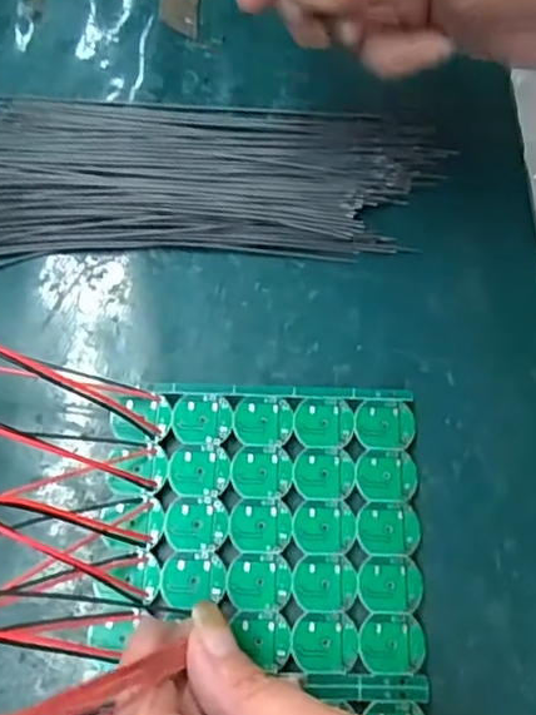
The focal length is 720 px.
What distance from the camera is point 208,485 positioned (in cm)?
25.5

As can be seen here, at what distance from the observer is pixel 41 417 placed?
0.271 m

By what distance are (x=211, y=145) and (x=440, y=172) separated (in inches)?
3.89

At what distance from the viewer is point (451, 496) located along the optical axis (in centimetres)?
26.5

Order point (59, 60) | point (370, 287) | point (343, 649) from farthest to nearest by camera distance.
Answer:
point (59, 60), point (370, 287), point (343, 649)

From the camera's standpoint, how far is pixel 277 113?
319 mm

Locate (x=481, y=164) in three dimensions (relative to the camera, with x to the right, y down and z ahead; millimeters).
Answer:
(92, -83, 310)

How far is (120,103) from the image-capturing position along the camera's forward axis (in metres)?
0.319

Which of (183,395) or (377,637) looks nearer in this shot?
(377,637)

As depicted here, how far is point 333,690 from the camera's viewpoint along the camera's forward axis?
0.233 metres

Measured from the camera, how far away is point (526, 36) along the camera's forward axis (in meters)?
0.229

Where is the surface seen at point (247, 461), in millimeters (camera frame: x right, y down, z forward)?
(-7, 37, 258)

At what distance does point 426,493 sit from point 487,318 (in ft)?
0.253

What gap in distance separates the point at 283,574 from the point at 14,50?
25.4 cm

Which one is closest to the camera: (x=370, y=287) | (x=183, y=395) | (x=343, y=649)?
(x=343, y=649)

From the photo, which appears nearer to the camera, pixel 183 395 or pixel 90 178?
pixel 183 395

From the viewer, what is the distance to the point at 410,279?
0.964ft

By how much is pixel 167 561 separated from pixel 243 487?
36mm

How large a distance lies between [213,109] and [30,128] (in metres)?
0.079

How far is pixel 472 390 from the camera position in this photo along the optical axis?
278 millimetres

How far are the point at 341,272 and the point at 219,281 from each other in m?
0.049

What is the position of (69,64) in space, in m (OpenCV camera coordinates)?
(-0.089, -0.132, 0.326)

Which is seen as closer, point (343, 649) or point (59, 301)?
point (343, 649)
